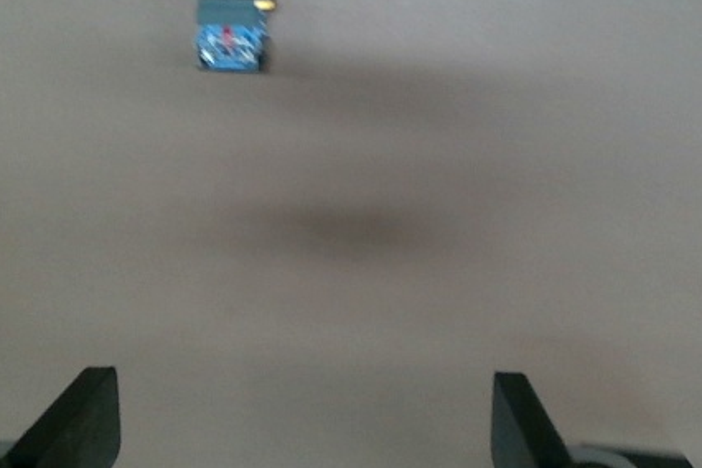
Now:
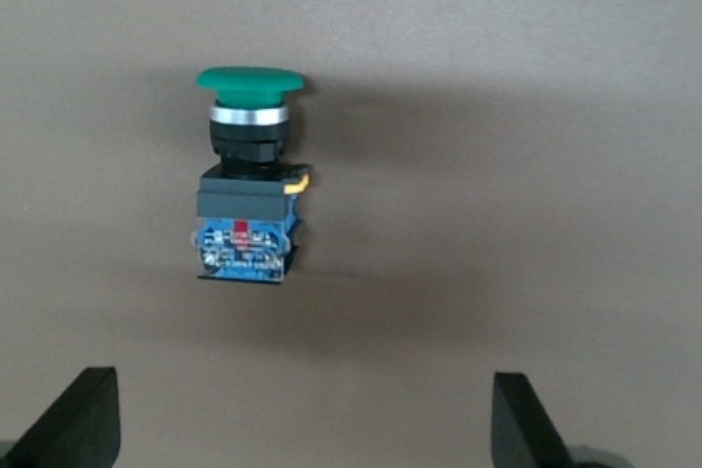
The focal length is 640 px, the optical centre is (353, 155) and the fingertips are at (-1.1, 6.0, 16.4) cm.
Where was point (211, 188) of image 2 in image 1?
[206, 5]
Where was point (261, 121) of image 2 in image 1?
out of view
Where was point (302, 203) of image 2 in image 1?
[268, 24]
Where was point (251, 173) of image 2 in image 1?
out of view
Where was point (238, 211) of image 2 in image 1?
[225, 20]
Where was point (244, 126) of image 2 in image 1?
out of view
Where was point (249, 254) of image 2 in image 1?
[233, 51]
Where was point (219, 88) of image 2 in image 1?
out of view
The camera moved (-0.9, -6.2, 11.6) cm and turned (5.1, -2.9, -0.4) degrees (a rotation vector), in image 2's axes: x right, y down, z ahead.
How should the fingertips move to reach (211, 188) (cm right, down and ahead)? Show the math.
Same point in image 1: (206, 5)
Lens distortion: small
With the camera's turn undone = (206, 5) rotated by (-5.1, 2.9, 0.4) degrees = (243, 64)
Disparity in y = 64 − 188 = -124 px
Pixels from centre = 64 − 155 = -91 px
Depth = (focal length × move down − pixels from centre × move ahead) / disparity = (640 × (-6.2) − (-91) × 11.6) / (-124) = (-3968 − (-1055.6)) / (-124) = -2912.4 / (-124) = 23.5 cm
Right of the camera = (x − centre x) × depth / focal length = (211 − 353) × 23.5 / 640 = -5.2 cm
Down from the camera = (y − centre y) × depth / focal length = (188 − 155) × 23.5 / 640 = 1.2 cm
Offset = (right, down, depth) − fingertips = (-5.2, 1.2, 23.5) − (-1.1, 6.0, 16.4) = (-4.1, -4.8, 7.1) cm
If I closed now, would that point be between the fingertips? no
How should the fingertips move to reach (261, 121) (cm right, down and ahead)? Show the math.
Same point in image 1: out of view, so can't triangulate
Estimated depth ≈ 22.8 cm
Right of the camera = (x − centre x) × depth / focal length = (261 − 353) × 22.8 / 640 = -3.3 cm
Down from the camera = (y − centre y) × depth / focal length = (121 − 155) × 22.8 / 640 = -1.2 cm
Offset = (right, down, depth) − fingertips = (-3.3, -1.2, 22.8) − (-1.1, 6.0, 16.4) = (-2.2, -7.2, 6.4) cm
If I closed now, would that point be between the fingertips? no
